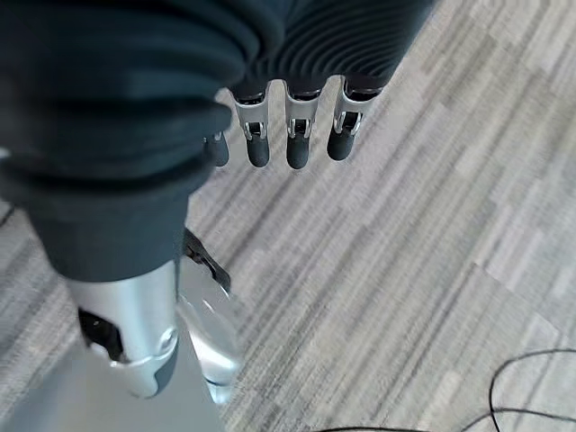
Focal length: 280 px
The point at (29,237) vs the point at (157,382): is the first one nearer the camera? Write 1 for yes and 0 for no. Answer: 0
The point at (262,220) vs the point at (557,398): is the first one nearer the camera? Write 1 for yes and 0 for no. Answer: 1
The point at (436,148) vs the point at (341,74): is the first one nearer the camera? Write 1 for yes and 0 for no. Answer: 0
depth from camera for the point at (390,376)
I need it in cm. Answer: 56 centimetres
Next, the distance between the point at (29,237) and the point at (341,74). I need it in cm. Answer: 57 centimetres
